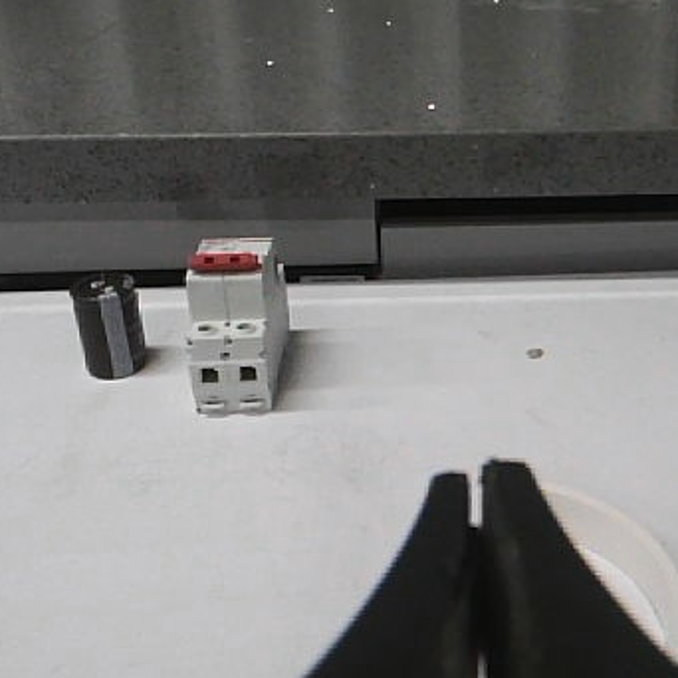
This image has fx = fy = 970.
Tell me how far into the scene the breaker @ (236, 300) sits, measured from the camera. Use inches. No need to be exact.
18 inches
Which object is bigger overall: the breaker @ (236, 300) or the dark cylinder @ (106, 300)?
the breaker
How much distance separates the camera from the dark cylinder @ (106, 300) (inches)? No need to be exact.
19 inches
